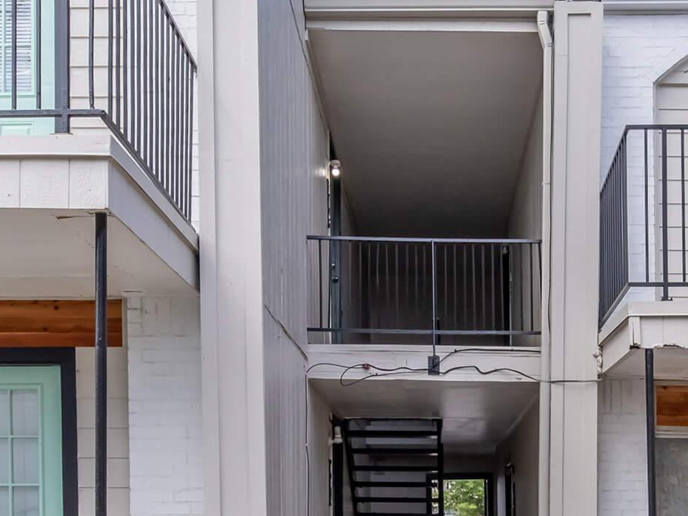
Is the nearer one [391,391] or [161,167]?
[161,167]

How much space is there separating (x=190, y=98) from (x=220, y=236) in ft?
2.61

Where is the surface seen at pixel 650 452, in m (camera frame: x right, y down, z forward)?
(1.72, 1.09, 6.48)

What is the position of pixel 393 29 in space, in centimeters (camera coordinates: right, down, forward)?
(37, -168, 860)

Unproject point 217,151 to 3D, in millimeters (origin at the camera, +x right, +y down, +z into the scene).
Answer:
(-680, -588, 6562)

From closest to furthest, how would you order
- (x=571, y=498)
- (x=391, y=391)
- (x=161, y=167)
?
(x=161, y=167)
(x=571, y=498)
(x=391, y=391)

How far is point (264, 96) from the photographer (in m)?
6.80

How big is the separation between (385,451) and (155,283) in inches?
247

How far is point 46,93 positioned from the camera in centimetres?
667

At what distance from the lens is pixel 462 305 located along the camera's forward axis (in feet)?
51.5

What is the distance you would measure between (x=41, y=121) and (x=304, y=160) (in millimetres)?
2238

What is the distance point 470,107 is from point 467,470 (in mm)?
10178

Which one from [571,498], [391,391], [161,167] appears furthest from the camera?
[391,391]

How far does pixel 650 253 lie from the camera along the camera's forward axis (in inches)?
314

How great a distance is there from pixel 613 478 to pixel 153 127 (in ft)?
13.5

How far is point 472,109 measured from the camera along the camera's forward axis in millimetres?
10606

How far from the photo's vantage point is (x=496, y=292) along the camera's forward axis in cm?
1315

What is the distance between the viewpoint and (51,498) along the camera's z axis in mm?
7068

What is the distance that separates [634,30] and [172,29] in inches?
140

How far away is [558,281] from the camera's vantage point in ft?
26.3

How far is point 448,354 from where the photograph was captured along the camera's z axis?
840cm

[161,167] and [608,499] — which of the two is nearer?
[161,167]
